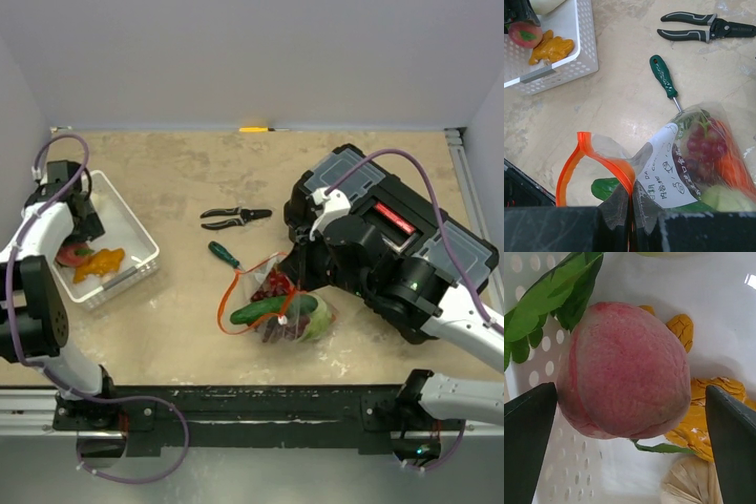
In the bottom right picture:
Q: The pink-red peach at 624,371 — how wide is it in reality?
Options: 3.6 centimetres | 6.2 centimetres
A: 6.2 centimetres
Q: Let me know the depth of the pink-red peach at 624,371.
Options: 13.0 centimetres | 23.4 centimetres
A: 13.0 centimetres
